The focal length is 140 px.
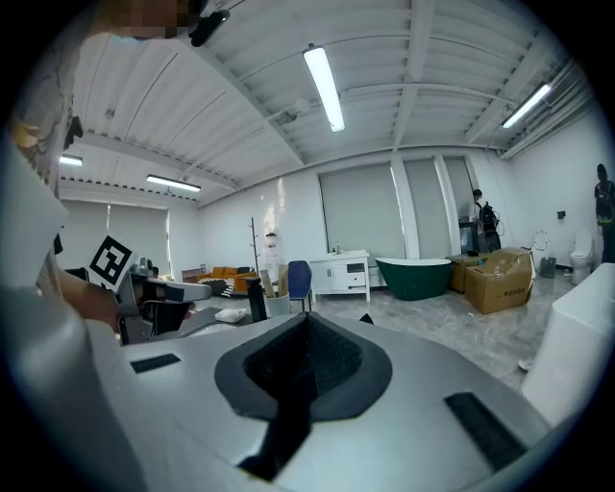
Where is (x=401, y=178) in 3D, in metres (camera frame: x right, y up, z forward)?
(1.943, 1.318, 2.526)

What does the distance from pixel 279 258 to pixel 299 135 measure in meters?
2.602

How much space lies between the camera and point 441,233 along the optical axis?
2.301 metres

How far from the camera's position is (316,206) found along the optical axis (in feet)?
10.259

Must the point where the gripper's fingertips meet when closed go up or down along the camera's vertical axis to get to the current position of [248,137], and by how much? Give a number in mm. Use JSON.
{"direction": "up", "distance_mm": 1852}

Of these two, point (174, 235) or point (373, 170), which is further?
point (174, 235)

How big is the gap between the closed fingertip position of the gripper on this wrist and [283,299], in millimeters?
385

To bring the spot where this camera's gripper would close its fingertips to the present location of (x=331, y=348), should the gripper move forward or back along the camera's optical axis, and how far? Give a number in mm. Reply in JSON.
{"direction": "back", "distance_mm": 28}

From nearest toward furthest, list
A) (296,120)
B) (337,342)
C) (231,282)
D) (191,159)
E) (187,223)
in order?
1. (337,342)
2. (296,120)
3. (191,159)
4. (231,282)
5. (187,223)

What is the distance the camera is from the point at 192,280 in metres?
3.496

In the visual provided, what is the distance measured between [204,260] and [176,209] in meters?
1.867

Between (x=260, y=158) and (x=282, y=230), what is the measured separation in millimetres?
1680

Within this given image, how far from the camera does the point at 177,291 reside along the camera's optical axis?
151mm

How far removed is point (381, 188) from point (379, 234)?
975mm

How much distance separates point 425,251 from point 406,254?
394mm

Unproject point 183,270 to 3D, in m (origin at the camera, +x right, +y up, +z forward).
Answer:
(-3.703, -0.845, 3.544)

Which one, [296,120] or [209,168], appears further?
[209,168]

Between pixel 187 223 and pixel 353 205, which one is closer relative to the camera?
pixel 353 205

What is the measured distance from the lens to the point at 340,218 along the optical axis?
3.023 meters

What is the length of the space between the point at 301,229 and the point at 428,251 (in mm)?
2717

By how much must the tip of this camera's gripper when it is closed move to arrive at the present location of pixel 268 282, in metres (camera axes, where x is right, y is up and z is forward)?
(-0.118, -0.078, 0.355)

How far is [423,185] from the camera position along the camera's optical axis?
7.953 ft

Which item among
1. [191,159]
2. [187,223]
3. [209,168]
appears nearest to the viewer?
[191,159]

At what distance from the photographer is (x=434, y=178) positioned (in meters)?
2.328

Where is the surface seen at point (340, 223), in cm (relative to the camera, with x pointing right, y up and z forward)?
(72.7, 40.5, 302.2)

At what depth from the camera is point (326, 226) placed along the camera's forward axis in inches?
122.97

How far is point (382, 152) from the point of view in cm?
260.5
